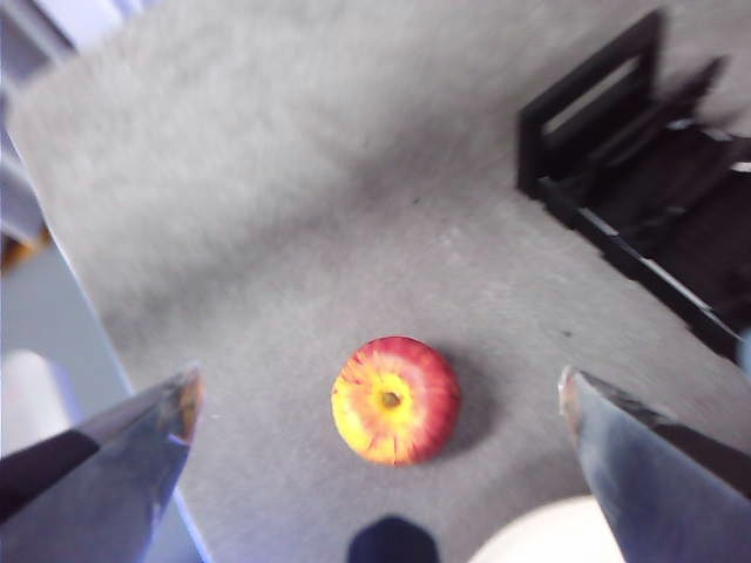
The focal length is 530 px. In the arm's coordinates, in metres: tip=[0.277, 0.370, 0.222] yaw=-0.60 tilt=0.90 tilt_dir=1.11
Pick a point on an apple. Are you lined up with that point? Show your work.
Apple: pixel (394, 393)
Where the gripper would land if lowered straight down: (440, 495)
Error right in the image ≈ -0.017 m
Error up in the image ≈ 0.041 m
Image right, in the arm's axes = (cos(yaw), sin(yaw)) = (cos(-0.60), sin(-0.60)) = (0.825, -0.565)
Image up, in the arm's axes = (-sin(yaw), cos(yaw)) = (0.565, 0.825)
Move = error right × image right + error up × image up = -0.017 × (0.825, -0.565) + 0.041 × (0.565, 0.825) = (0.009, 0.043) m
New position = tip + move = (0.277, 0.370) + (0.009, 0.043) = (0.286, 0.413) m
Length of the move = √(0.009² + 0.043²) = 0.044 m
Lined up (within 0.02 m)? 0.044 ≥ 0.02, so no
